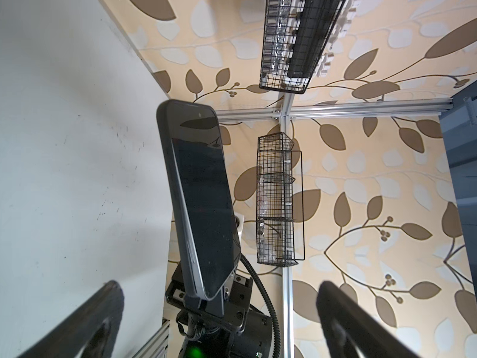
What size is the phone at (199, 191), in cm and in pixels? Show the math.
Real size ≈ 14.9 cm
Edge pixels: (185, 102), (216, 293)
Apparent size = sqrt((216 - 185)^2 + (293 - 102)^2) = 193 px
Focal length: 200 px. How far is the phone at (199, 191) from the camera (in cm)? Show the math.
Distance from the camera = focal length * real size / apparent size = 200 * 14.9 / 193 = 15.4 cm
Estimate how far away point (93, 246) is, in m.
0.378
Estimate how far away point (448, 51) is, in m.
0.498
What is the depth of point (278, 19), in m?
0.271
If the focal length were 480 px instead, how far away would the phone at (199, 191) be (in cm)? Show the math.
Distance from the camera = focal length * real size / apparent size = 480 * 14.9 / 193 = 37.1 cm
